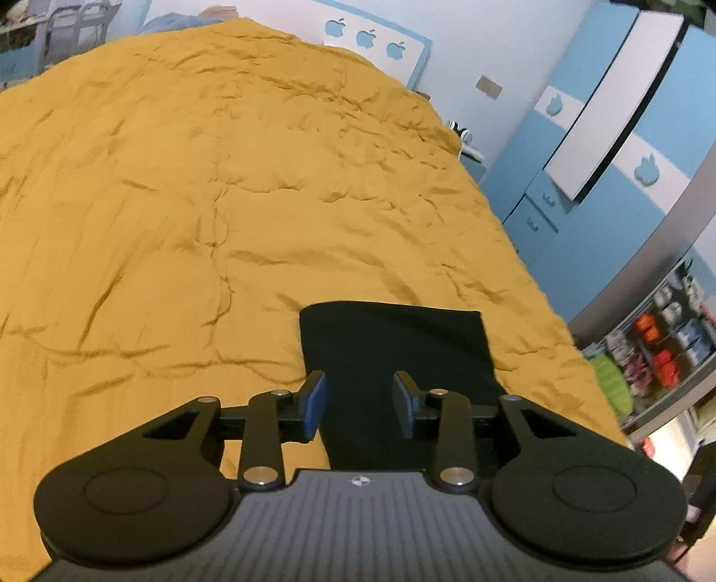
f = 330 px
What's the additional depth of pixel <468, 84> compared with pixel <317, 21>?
approximately 14.0 in
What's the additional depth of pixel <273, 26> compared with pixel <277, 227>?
approximately 29.9 in
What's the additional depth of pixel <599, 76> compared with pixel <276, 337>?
approximately 31.9 in
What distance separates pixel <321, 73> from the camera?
approximately 40.0 in
